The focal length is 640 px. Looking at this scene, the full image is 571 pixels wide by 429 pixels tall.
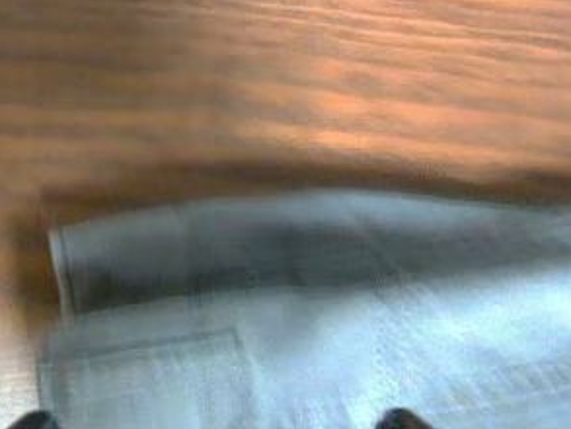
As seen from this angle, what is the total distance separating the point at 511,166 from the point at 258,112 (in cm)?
10.3

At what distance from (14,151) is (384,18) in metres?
0.137

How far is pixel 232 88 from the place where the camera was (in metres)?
0.213

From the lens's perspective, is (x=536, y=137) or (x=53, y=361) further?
(x=536, y=137)

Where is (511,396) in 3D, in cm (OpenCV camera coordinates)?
(8.2, 6.7, 24.1)

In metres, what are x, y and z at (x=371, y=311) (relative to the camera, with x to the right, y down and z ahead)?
(0.028, 0.032, 0.214)

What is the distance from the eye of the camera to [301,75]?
0.727ft

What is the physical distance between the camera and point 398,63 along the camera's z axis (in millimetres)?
235

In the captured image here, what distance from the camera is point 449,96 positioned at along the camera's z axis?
242mm

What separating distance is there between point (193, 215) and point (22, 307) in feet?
0.198

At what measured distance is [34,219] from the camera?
0.620 ft

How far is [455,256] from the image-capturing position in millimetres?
229

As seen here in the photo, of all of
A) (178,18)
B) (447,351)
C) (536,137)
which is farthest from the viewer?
(536,137)

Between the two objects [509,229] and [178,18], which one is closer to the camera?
[178,18]

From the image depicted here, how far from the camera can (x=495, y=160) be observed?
0.815ft

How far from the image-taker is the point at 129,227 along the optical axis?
0.194 m

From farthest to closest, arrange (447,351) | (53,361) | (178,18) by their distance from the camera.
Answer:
(447,351) > (178,18) > (53,361)

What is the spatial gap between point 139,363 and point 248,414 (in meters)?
0.039

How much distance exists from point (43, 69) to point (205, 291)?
0.086 metres

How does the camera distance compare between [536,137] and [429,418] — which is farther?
[536,137]

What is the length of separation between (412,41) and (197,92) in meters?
0.083

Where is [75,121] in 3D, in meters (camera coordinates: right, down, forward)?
(-0.067, -0.029, 0.194)

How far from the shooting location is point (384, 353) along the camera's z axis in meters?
0.218
